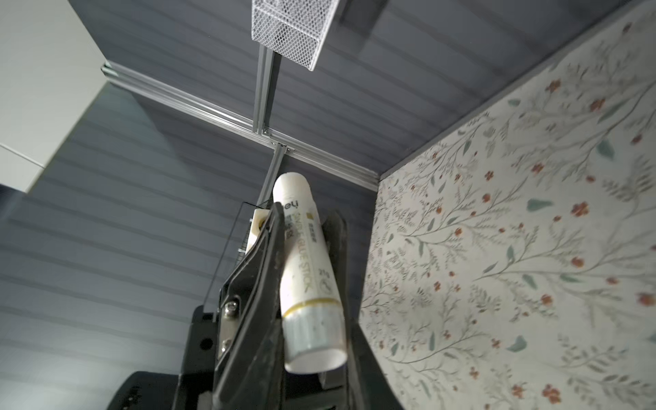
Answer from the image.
depth at the white cylindrical tube at (311, 303):
8.4 centimeters
planar gripper move to the white cylindrical tube at (311, 303):
left by 0.1 centimeters, then up by 1.8 centimeters
